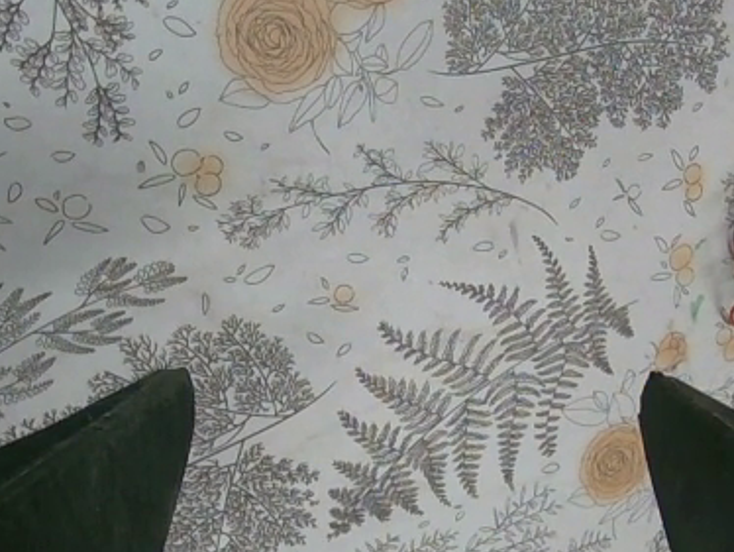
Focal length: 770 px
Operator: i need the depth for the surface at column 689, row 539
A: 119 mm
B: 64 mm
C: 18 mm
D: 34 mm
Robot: A: 119 mm
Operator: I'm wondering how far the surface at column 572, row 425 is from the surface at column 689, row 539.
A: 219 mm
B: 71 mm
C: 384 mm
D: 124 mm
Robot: A: 219 mm
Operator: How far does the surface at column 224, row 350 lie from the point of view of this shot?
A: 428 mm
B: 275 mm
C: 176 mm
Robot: B: 275 mm
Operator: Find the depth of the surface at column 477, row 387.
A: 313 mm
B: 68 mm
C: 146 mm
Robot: A: 313 mm
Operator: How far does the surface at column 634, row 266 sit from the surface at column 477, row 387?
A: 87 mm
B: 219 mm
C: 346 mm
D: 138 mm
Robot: A: 87 mm
